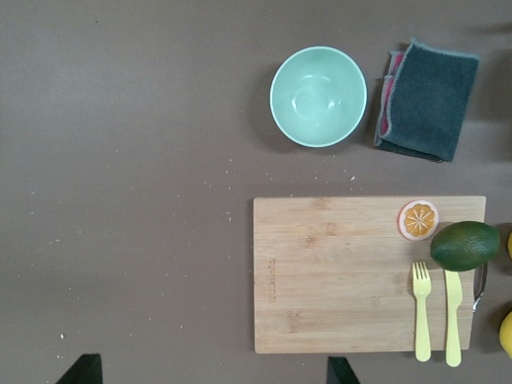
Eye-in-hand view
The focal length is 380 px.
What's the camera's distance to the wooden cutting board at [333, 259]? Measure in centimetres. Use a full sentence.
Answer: Looking through the camera, the wooden cutting board at [333, 259] is about 55 centimetres away.
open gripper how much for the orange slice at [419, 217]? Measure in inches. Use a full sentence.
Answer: The width across the orange slice at [419, 217] works out to 2 inches.
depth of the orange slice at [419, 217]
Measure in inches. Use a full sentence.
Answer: The estimated depth of the orange slice at [419, 217] from the camera is 21 inches.
